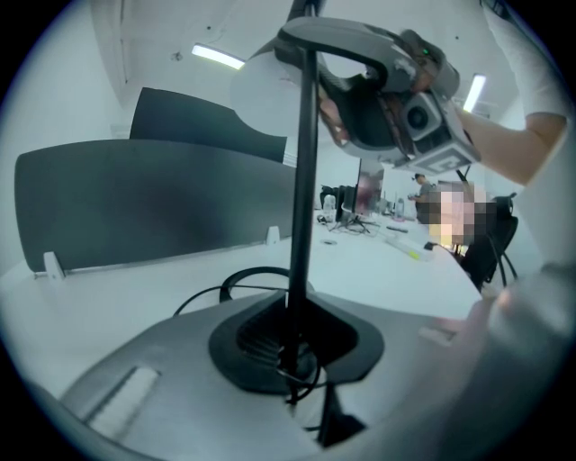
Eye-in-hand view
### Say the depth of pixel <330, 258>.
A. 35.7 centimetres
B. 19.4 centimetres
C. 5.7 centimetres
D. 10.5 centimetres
A. 35.7 centimetres

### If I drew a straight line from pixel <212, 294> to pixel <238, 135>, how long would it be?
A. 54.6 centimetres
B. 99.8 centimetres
A. 54.6 centimetres

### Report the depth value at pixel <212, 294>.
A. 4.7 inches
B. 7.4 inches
B. 7.4 inches

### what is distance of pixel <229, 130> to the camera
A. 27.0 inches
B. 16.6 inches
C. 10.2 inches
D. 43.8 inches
B. 16.6 inches

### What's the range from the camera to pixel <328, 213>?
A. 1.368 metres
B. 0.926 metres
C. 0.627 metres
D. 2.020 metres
B. 0.926 metres

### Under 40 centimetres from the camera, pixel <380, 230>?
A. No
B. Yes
A. No

